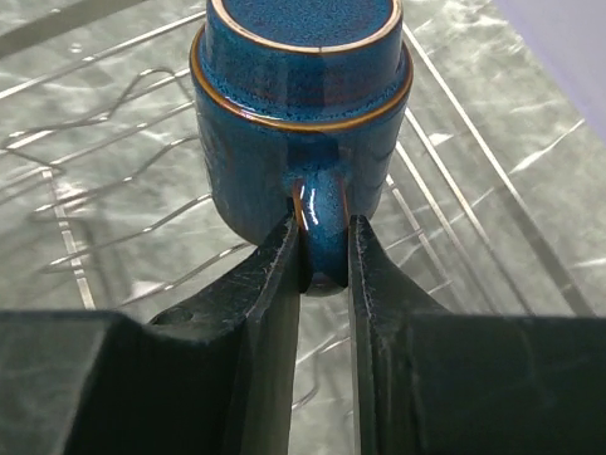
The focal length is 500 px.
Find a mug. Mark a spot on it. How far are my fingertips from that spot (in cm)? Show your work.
Where the fingertips would meet: pixel (325, 227), depth ≈ 14.9 cm
Mug: pixel (303, 71), depth ≈ 11.7 cm
Ahead = object depth − fingertip depth = 11.7 − 14.9 = -3.2 cm
Right of the fingertips ≈ -0.4 cm
Down from the fingertips ≈ -4.1 cm
Straight-line distance = √(ahead² + right² + down²) = √((-3.2)² + (-0.4)² + (-4.1)²) = 5.2 cm
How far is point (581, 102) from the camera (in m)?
0.316
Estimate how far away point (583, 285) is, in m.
0.278
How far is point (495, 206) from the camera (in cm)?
29.5
